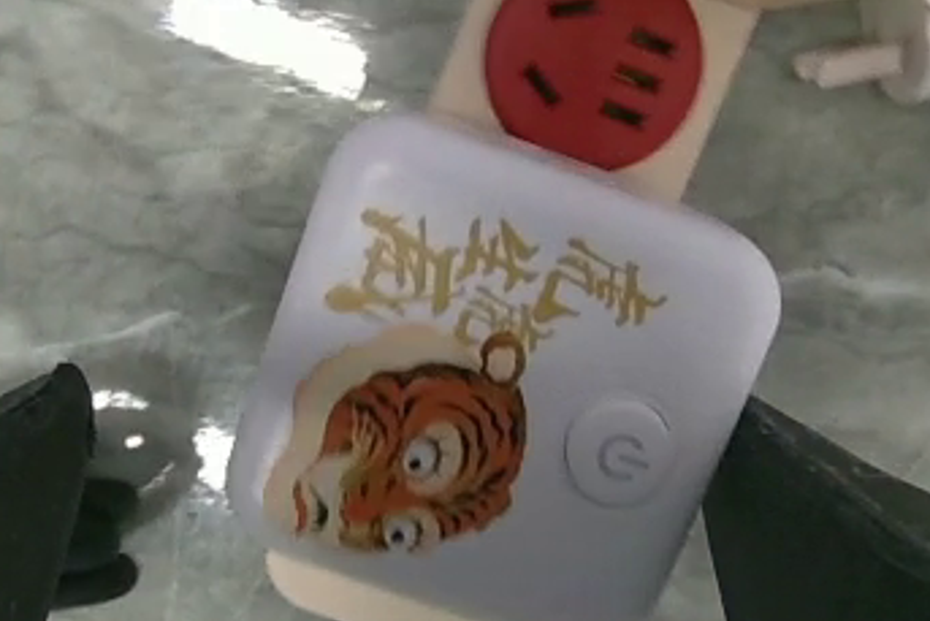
Best lateral move for the gripper to clear the red cube socket: left.
To place the red cube socket at the tiger sticker, the robot would have to move it horizontally to the left in the image.
Sliding the tiger sticker over to the red cube socket would move it in the image in this vertical direction: up.
